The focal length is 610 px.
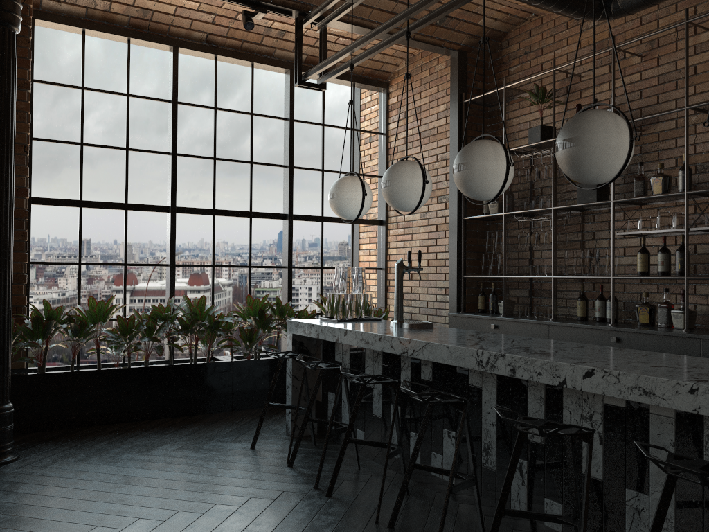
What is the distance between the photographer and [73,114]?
5.49m

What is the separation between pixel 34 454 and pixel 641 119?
4859 mm

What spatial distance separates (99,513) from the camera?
3186mm

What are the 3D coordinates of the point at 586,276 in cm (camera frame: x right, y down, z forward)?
(180, 8, 478)

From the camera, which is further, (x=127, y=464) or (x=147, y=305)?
(x=147, y=305)

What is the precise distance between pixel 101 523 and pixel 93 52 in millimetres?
4234

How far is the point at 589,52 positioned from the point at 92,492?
4987 millimetres

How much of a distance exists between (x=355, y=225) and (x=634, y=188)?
3183 millimetres

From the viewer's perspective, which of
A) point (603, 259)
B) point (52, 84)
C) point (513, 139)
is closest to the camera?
point (603, 259)

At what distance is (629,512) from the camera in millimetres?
2472

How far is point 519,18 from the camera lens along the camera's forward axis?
5.79 metres

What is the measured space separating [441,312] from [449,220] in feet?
3.07

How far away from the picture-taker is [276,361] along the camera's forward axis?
19.2 feet

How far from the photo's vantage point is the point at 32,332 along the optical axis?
15.9 ft

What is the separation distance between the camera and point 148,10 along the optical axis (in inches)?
218

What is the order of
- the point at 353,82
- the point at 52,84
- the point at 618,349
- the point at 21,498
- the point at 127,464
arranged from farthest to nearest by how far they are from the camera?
the point at 353,82
the point at 52,84
the point at 127,464
the point at 21,498
the point at 618,349

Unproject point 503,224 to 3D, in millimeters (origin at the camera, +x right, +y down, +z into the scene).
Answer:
(1469, -408, 6074)

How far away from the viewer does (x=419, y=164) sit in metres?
3.94

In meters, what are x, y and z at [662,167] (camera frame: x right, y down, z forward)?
(2.22, -0.71, 4.42)

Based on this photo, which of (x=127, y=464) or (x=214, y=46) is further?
(x=214, y=46)

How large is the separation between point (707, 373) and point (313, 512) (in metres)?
2.01

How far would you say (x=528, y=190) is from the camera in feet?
19.1

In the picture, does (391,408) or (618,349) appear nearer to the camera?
(618,349)
